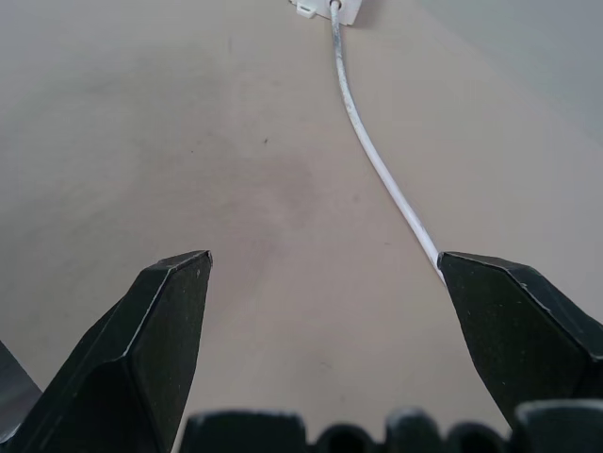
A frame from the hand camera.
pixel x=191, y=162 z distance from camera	22.3 cm
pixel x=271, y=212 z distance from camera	22.0 cm
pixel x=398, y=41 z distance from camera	30.3 cm
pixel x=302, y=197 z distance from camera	23.0 cm
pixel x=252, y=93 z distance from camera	25.8 cm
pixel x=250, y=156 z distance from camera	23.5 cm
